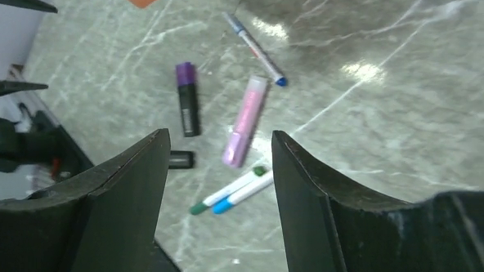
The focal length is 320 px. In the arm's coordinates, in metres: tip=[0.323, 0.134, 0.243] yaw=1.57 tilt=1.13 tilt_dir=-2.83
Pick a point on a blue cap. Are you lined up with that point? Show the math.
Blue cap: at (222, 205)
Where the gripper would land if it went straight down: (347, 144)
Error right in the image: about -0.154 m
Error up in the image: about -0.075 m
Image right, in the arm's axes = (cos(yaw), sin(yaw)) = (cos(1.57), sin(1.57)) = (0.001, 1.000)
Image up, in the arm's axes = (-sin(yaw), cos(yaw)) = (-1.000, 0.001)
Move = error right * image right + error up * image up = -0.154 * (0.001, 1.000) + (-0.075) * (-1.000, 0.001) = (0.075, -0.154) m
New position = tip + move = (0.323, 0.134) + (0.075, -0.154) = (0.398, -0.020) m
Length of the move = sqrt(0.075^2 + (-0.154)^2) = 0.171 m
Lined up (within 0.02 m)? 0.171 >= 0.02, so no
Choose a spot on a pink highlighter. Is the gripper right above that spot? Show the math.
Pink highlighter: at (234, 155)
Where the gripper would land if it went straight down: (347, 144)
Error right in the image: about -0.132 m
Error up in the image: about -0.012 m
Image right, in the arm's axes = (cos(yaw), sin(yaw)) = (cos(1.57), sin(1.57)) = (0.001, 1.000)
Image up, in the arm's axes = (-sin(yaw), cos(yaw)) = (-1.000, 0.001)
Move = error right * image right + error up * image up = -0.132 * (0.001, 1.000) + (-0.012) * (-1.000, 0.001) = (0.012, -0.132) m
New position = tip + move = (0.323, 0.134) + (0.012, -0.132) = (0.335, 0.002) m
Length of the move = sqrt(0.012^2 + (-0.132)^2) = 0.133 m
Lined up (within 0.02 m)? 0.133 >= 0.02, so no
